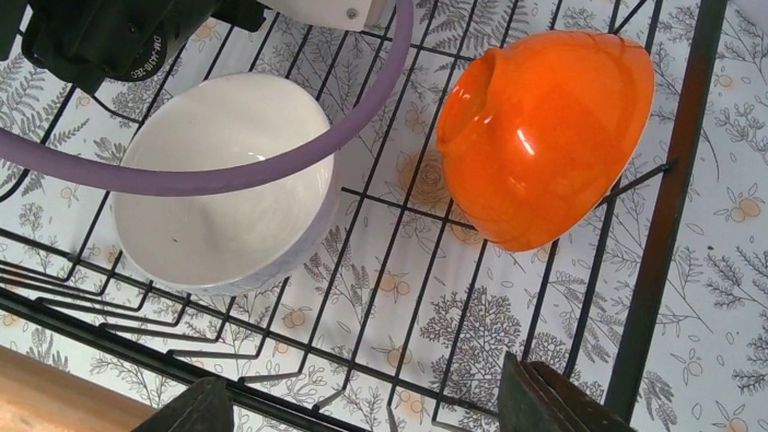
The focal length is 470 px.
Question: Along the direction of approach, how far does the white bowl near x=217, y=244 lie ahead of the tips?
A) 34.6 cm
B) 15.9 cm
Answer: B)

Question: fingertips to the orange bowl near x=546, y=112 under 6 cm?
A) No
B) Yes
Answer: A)

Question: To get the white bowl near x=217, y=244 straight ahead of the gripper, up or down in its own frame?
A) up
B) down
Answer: B)

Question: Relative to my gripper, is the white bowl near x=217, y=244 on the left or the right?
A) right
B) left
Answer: B)

